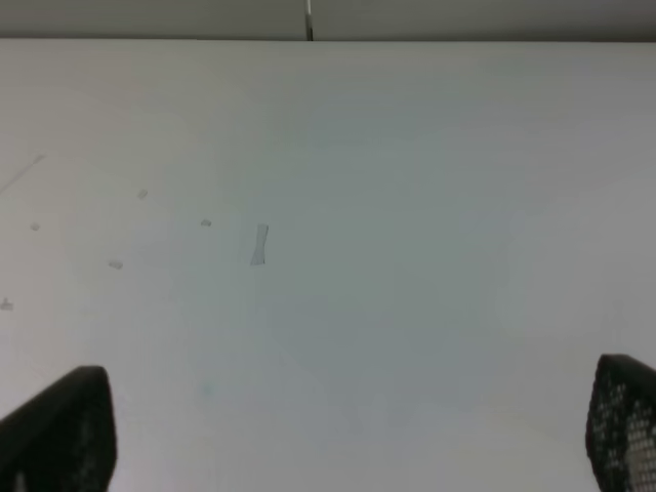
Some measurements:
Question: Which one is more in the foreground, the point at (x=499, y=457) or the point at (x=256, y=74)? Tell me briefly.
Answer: The point at (x=499, y=457) is in front.

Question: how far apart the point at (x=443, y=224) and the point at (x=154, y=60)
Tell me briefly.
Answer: Around 37.4 cm, point to point.

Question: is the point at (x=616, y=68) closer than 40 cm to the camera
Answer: Nope

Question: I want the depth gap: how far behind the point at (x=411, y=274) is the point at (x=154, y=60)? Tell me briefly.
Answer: 20.1 cm farther.

